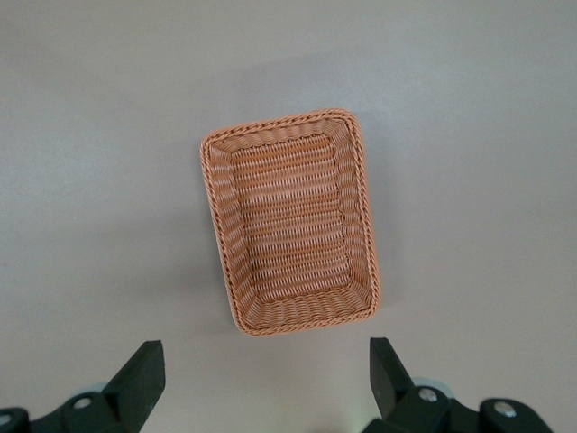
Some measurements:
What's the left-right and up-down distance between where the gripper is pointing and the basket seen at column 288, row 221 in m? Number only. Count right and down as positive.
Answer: [0.012, -0.002]
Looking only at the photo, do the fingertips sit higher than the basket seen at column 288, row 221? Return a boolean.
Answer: False
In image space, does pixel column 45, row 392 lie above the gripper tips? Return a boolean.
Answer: False
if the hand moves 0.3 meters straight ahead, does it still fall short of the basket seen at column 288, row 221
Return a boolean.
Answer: True
